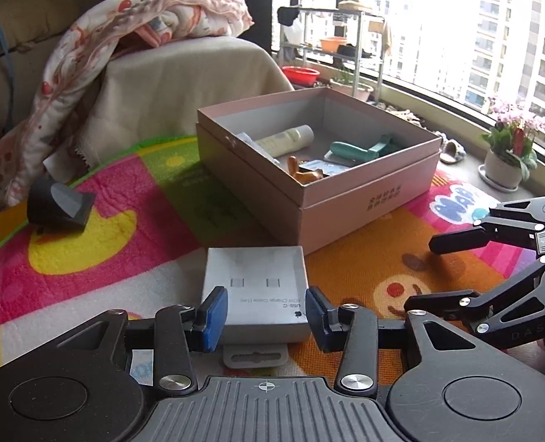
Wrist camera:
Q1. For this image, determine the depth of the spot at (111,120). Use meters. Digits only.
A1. 0.355

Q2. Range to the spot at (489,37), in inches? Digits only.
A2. 59.3

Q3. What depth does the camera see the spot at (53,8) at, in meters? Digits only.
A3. 0.599

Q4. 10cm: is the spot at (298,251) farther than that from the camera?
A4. Yes

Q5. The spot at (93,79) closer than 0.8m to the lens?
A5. Yes

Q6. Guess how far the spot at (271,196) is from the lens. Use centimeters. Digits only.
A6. 24.3

